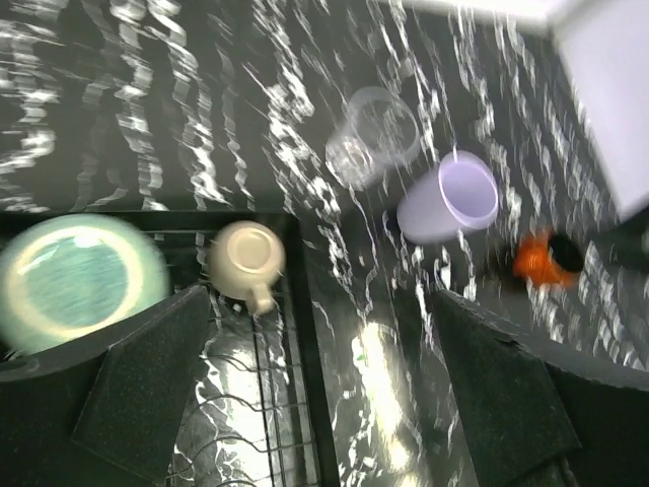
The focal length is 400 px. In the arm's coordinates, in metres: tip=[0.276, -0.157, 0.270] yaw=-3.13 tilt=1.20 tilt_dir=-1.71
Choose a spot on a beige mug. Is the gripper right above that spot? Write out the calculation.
Beige mug: pixel (246, 253)
Going straight down, the gripper lands at: (222, 343)
Offset right in the image ~ 0.004 m
Offset up in the image ~ 0.069 m
Image right, in the arm's axes = (cos(yaw), sin(yaw)) = (cos(-3.13), sin(-3.13)) = (-1.000, -0.012)
Image up, in the arm's axes = (-sin(yaw), cos(yaw)) = (0.012, -1.000)
Move = offset right * image right + offset up * image up = 0.004 * (-1.000, -0.012) + 0.069 * (0.012, -1.000) = (-0.003, -0.069) m
Target = tip + move = (0.276, -0.157) + (-0.003, -0.069) = (0.273, -0.226) m
Distance to move = sqrt((-0.003)**2 + (-0.069)**2) = 0.069 m
Lined up (within 0.02 m)? 0.069 >= 0.02, so no
